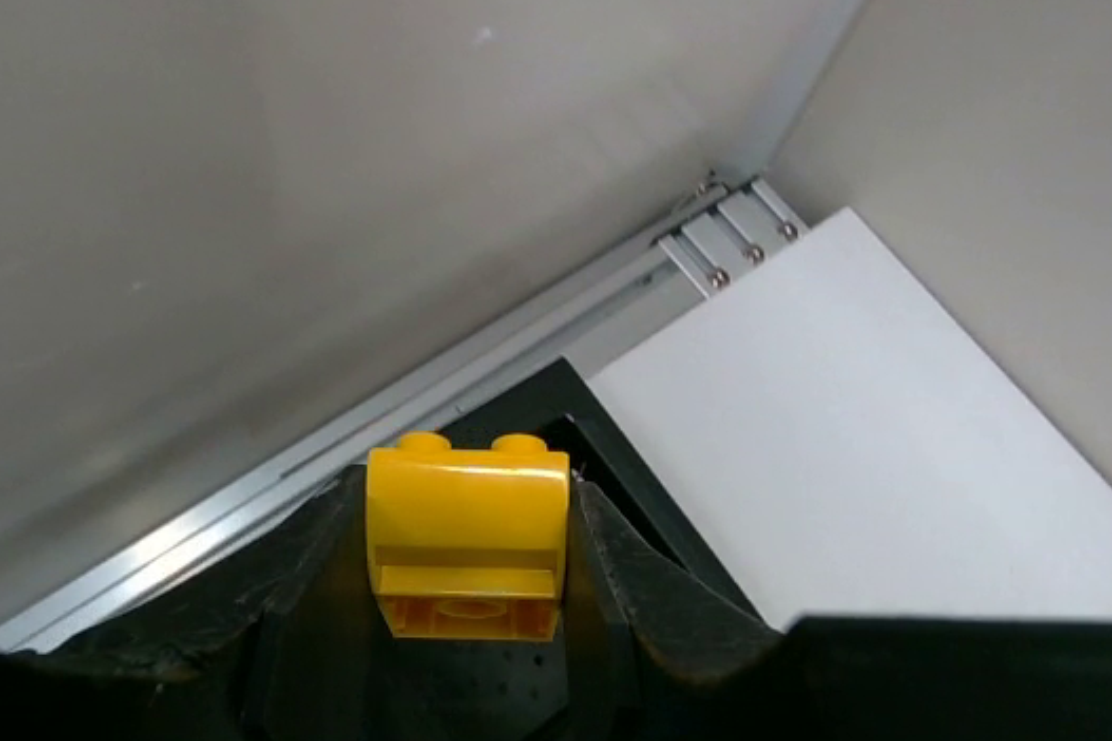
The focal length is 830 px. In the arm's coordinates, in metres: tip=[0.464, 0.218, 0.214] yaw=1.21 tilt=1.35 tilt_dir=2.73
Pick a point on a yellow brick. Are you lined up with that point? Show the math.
Yellow brick: at (465, 535)
Where the gripper would land, going straight down: (468, 497)
Error right in the image ≈ -0.003 m
Error up in the image ≈ -0.011 m
Image right, in the arm's axes = (cos(yaw), sin(yaw)) = (cos(1.21), sin(1.21)) = (0.353, 0.936)
Image up, in the arm's axes = (-sin(yaw), cos(yaw)) = (-0.936, 0.353)
Move = error right * image right + error up * image up = -0.003 * (0.353, 0.936) + (-0.011) * (-0.936, 0.353) = (0.009, -0.007) m
New position = tip + move = (0.464, 0.218) + (0.009, -0.007) = (0.473, 0.211) m
Distance to move = sqrt(0.009^2 + (-0.007)^2) = 0.011 m
Lined up (within 0.02 m)? 0.011 < 0.02, so yes
